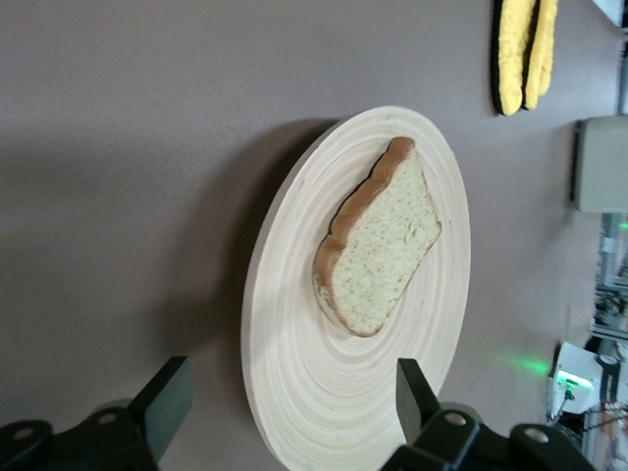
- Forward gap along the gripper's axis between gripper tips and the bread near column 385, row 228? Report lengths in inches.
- 5.8 inches
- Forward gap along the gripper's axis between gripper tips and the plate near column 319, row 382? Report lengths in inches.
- 4.9 inches
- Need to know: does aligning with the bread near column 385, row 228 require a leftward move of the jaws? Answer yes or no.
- No
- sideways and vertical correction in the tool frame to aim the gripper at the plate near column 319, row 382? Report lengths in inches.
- Right: 0.5 inches, down: 2.3 inches
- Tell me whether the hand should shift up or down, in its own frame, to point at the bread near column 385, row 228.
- Up
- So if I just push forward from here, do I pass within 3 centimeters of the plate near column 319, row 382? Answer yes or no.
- No
